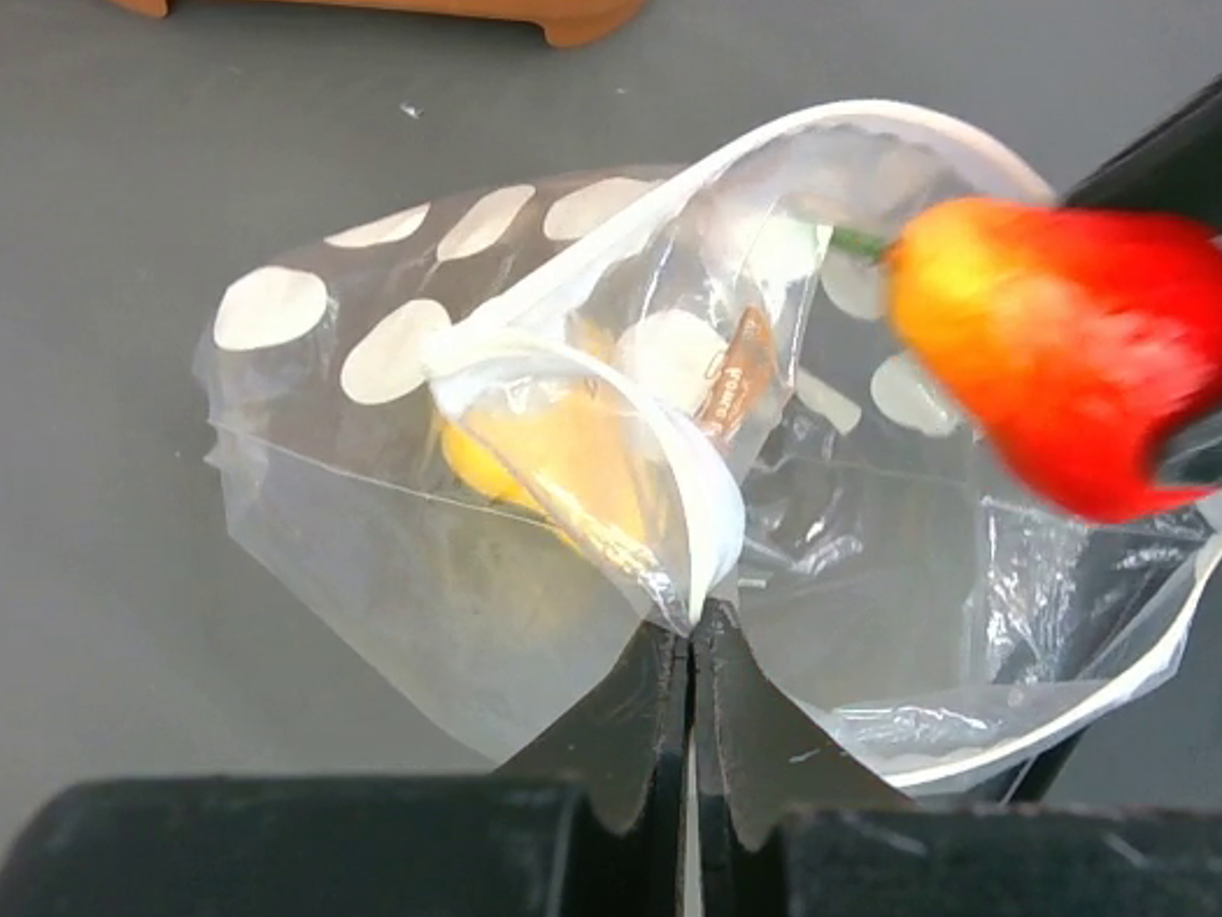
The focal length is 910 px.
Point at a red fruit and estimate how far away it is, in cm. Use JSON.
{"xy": [1085, 331], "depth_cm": 15.9}
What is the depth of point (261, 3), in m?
0.32
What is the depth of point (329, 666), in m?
0.29
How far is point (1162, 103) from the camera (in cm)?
40.0
